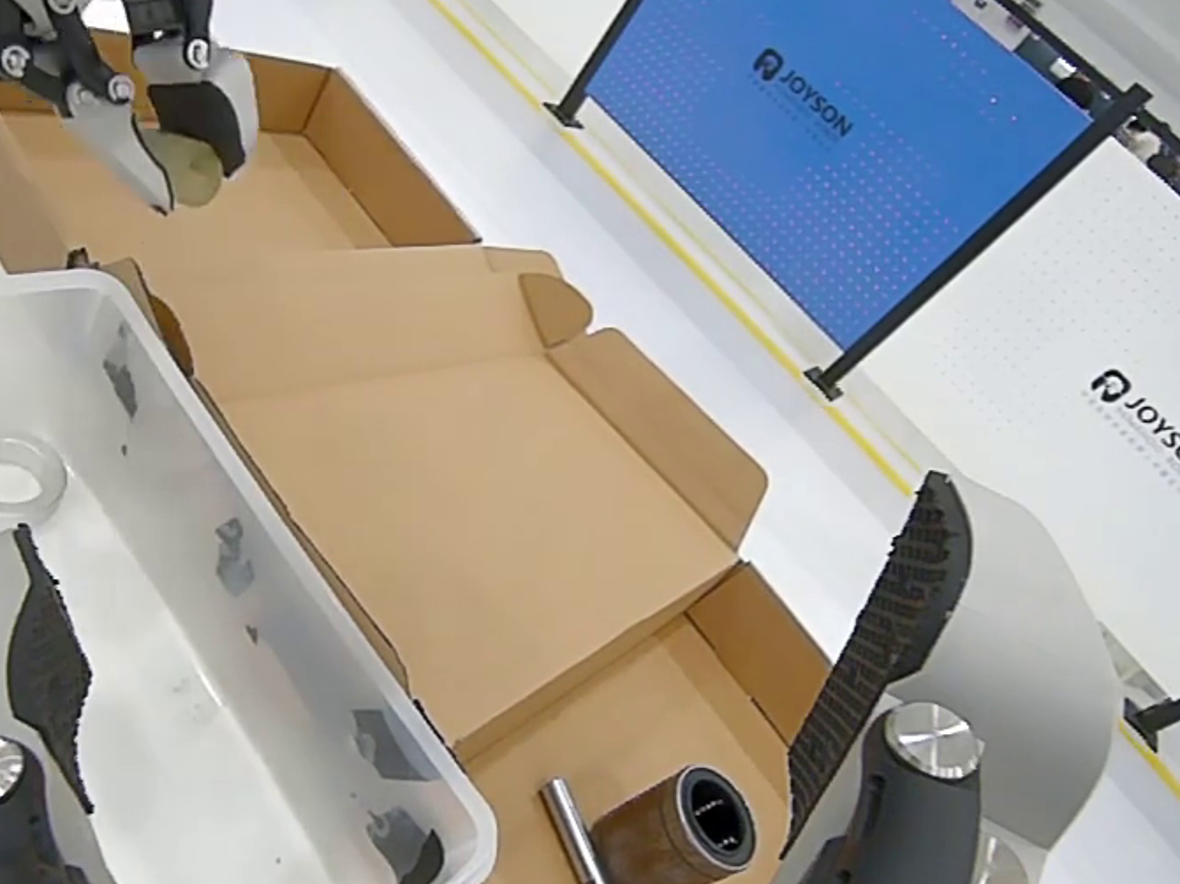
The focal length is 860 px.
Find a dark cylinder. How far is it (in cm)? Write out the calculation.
Location: (684, 833)
Opposite edges: (607, 872), (745, 803)
Span in pixels = √((745 − 607)² + (872 − 803)²) = 154 px
Physical span ≈ 7.5 cm
Distance from the camera = focal length × physical span ÷ span in pixels = 860 × 7.5 ÷ 154 = 41.9 cm
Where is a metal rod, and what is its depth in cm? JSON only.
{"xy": [559, 802], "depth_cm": 43.2}
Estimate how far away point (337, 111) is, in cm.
70.1
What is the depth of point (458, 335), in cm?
57.4
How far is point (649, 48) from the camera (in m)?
2.882
